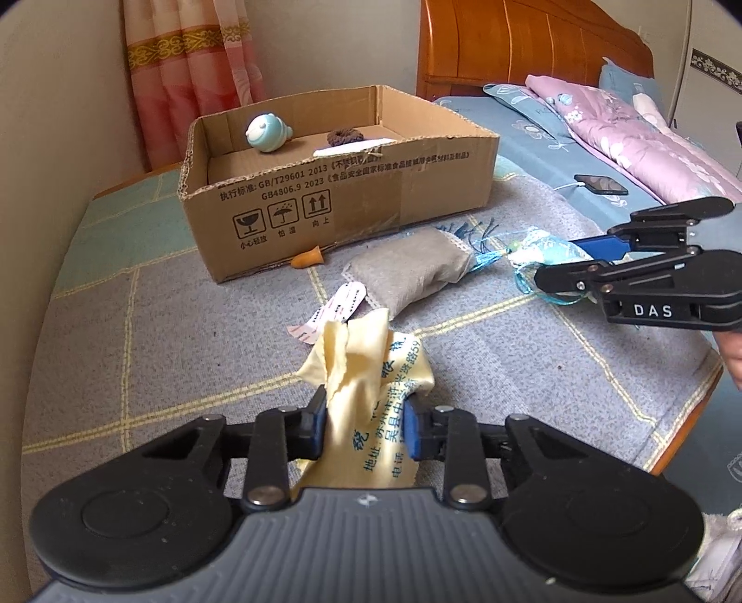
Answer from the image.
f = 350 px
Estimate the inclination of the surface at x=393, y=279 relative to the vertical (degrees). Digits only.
73

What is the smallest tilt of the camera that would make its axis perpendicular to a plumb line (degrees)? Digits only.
48

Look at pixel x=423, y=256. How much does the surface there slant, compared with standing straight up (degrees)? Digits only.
80

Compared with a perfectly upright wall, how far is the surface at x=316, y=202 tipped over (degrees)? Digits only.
0

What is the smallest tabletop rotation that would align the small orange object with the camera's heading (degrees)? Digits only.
79

